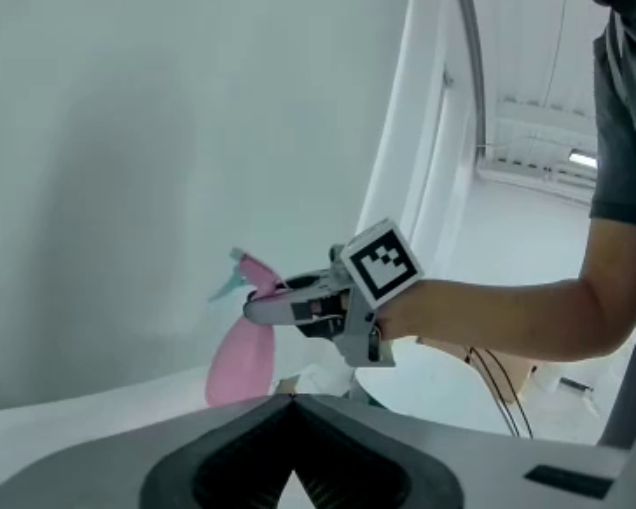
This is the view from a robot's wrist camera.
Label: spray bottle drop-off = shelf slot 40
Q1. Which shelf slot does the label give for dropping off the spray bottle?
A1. The label gives shelf slot 40 for the spray bottle.

Q2. Give me the range from the camera to the point at (105, 324). (in centimeters) Number only.
A2. 39.8

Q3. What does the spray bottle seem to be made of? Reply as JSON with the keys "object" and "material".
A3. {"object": "spray bottle", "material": "plastic"}

Q4. If I'm looking through this camera, how far away is the bottle seen at (238, 359) (centimeters)? Number only.
A4. 31.3

Q5. How far does the camera sit from the point at (201, 299) (centimeters)? Number only.
A5. 57.9

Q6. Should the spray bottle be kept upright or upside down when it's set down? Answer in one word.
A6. Upright

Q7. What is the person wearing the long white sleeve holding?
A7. The forearm is bare, not long-sleeved.

